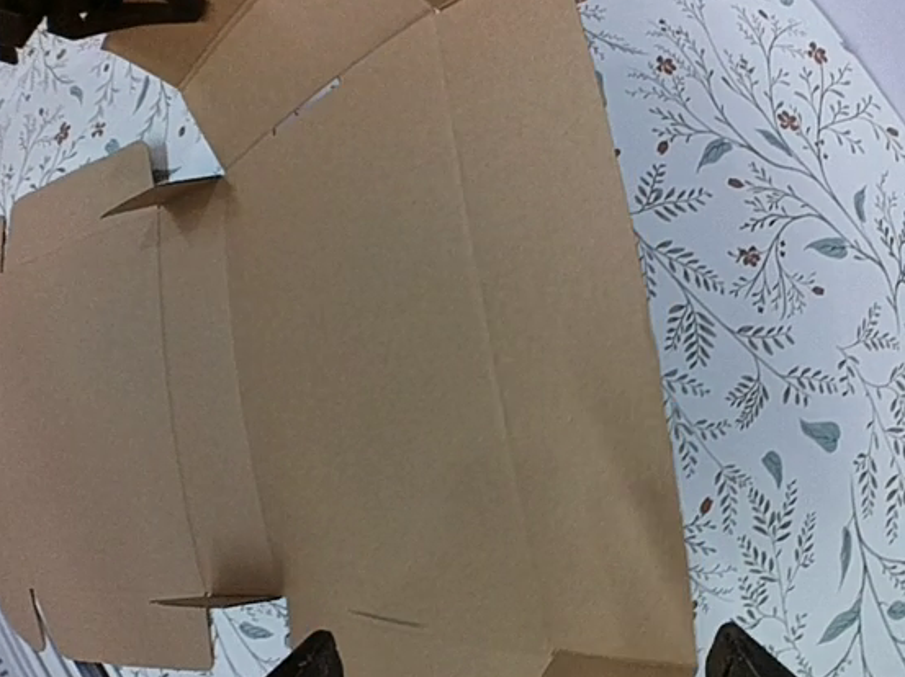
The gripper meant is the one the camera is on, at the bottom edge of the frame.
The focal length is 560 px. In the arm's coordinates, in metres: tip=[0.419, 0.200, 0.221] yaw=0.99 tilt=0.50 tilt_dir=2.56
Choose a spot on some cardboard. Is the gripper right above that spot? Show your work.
Cardboard: pixel (342, 375)
Where the gripper would land: (523, 543)
Error right in the picture ≈ -0.078 m
Error up in the picture ≈ 0.064 m
Picture right, in the arm's axes = (cos(yaw), sin(yaw)) = (cos(0.99), sin(0.99)) = (0.549, 0.836)
Picture up, in the arm's axes = (-sin(yaw), cos(yaw)) = (-0.836, 0.549)
Move = error right * picture right + error up * picture up = -0.078 * (0.549, 0.836) + 0.064 * (-0.836, 0.549) = (-0.096, -0.030) m
Goal = tip + move = (0.419, 0.200) + (-0.096, -0.030) = (0.323, 0.170) m
Distance to move = sqrt((-0.096)^2 + (-0.030)^2) = 0.101 m
Lined up (within 0.02 m)? 0.101 >= 0.02, so no
